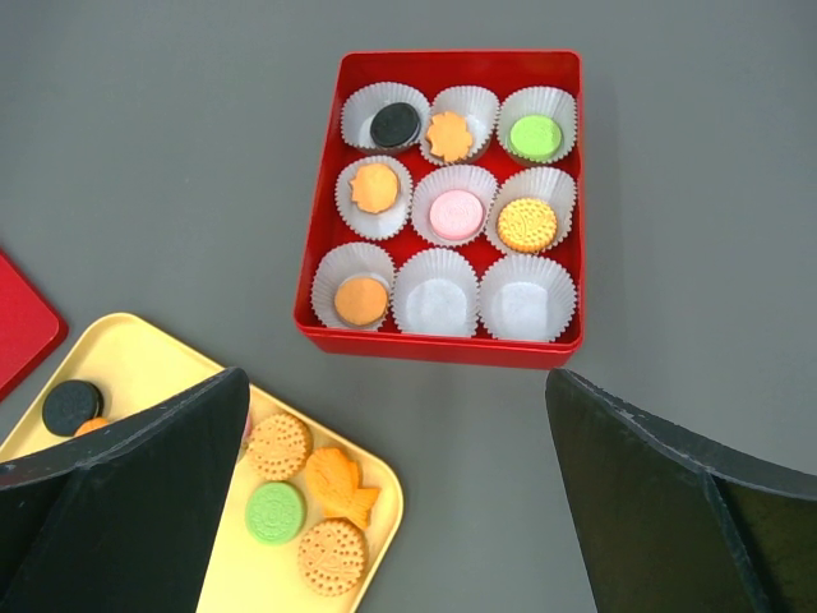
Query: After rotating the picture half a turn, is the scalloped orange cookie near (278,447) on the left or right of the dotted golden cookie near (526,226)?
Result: right
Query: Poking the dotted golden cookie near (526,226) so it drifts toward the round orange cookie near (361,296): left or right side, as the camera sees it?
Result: right
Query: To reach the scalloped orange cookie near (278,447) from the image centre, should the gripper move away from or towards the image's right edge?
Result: away from
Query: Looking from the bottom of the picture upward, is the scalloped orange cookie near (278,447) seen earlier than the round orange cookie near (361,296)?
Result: yes
